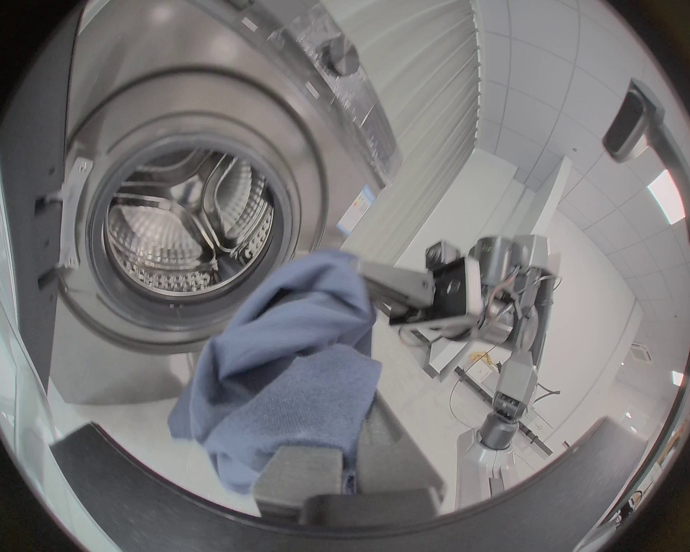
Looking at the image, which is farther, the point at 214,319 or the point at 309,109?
the point at 214,319

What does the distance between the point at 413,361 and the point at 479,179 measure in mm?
2604

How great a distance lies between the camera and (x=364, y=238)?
5.225 ft

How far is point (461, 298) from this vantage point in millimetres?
124

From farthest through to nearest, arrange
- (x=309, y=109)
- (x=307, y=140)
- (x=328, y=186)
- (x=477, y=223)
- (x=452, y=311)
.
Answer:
1. (x=477, y=223)
2. (x=328, y=186)
3. (x=307, y=140)
4. (x=309, y=109)
5. (x=452, y=311)

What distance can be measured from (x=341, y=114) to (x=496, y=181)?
3.049m

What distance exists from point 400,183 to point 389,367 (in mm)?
1494

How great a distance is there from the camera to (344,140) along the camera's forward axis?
0.869 ft

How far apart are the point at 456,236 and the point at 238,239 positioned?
8.453 feet

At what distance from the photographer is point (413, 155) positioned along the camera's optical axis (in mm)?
1302

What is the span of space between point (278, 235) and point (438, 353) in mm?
1920

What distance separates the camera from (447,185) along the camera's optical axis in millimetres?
2233

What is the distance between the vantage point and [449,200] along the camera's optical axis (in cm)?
231.9

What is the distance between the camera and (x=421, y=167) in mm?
1501

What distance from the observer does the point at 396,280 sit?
13.9 centimetres

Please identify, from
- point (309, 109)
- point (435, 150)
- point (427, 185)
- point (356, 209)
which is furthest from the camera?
point (427, 185)

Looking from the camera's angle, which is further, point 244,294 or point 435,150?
point 435,150

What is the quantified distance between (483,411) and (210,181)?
2.919 m

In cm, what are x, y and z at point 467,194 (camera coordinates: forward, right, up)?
(222.0, 173.4, 116.1)

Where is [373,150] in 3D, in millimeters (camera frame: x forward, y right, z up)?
(309, 54, 237)

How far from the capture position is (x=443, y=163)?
1.724 meters

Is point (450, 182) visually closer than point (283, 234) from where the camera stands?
No

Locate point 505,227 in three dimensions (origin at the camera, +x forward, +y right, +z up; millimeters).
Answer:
(2012, 2193, 661)
